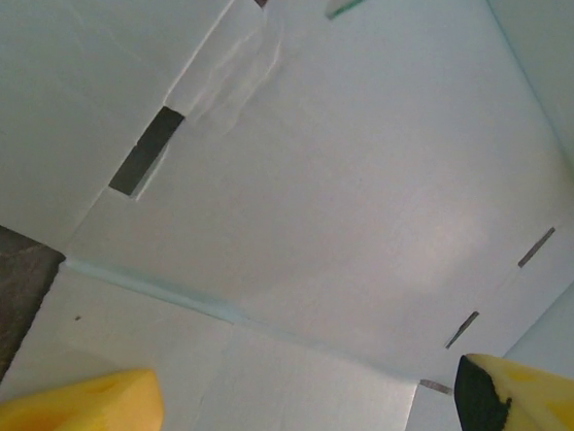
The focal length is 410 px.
What's the z-distance of the point at <139, 206> from the camera?

8.9 cm

whether the point at <396, 296> is farther from the viewer than the point at <13, 210>

Yes

Report the depth value at the point at <435, 302>.

14.8 cm

So how far away from us is the point at <249, 225> in this picture?

10.2 cm

Which is more close to camera, the point at <246, 398> or the point at <194, 139>?

The point at <194, 139>

